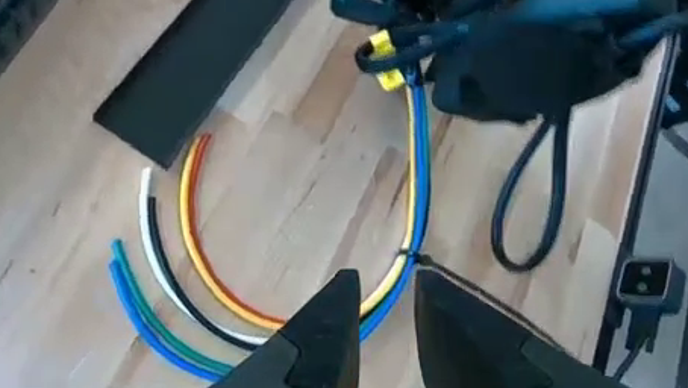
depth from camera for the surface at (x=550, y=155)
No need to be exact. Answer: 46 centimeters
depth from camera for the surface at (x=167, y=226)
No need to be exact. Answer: 29 centimeters
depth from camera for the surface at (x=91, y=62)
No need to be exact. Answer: 29 centimeters
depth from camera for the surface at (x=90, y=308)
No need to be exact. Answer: 27 centimeters
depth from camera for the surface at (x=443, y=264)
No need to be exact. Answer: 38 centimeters
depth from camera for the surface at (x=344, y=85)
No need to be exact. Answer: 37 centimeters
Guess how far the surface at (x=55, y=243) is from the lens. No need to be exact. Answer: 26 centimeters
